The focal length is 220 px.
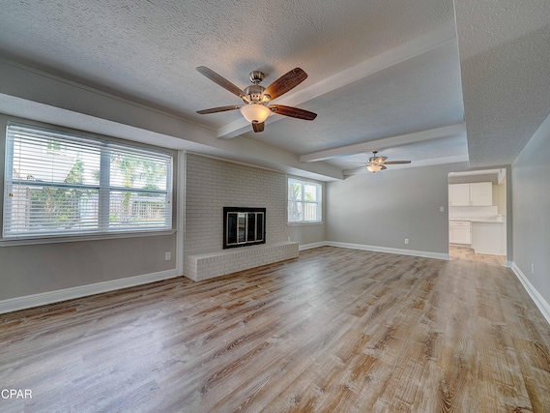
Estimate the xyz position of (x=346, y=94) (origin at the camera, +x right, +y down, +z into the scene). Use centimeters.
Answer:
(79, -123, 246)

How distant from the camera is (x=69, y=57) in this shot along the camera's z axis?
2.01 m

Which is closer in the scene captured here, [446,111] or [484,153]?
[446,111]

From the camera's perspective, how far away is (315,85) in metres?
2.41

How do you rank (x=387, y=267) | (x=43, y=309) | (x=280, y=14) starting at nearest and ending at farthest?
1. (x=280, y=14)
2. (x=43, y=309)
3. (x=387, y=267)

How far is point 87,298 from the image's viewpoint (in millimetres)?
2891

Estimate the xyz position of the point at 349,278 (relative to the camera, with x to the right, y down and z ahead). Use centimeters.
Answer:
(129, 124, 387)

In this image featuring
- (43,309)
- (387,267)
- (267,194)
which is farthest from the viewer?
(267,194)

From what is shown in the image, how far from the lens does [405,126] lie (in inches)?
139

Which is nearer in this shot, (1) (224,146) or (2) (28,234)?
(2) (28,234)

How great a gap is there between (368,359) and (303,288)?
1.59 meters

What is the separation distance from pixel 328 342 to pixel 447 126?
11.8 ft

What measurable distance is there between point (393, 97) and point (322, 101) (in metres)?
0.84

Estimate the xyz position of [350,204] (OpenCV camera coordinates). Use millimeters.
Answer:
(2369, -61, 7039)

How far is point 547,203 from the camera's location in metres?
2.56

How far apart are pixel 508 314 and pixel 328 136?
3.37 metres

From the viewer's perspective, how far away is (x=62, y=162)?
281 centimetres

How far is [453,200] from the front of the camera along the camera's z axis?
23.7 feet

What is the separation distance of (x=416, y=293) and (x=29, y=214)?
16.8 ft

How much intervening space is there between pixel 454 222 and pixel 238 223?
7226 mm

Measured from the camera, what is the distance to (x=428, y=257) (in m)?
5.59

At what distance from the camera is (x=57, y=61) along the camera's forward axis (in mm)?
2067
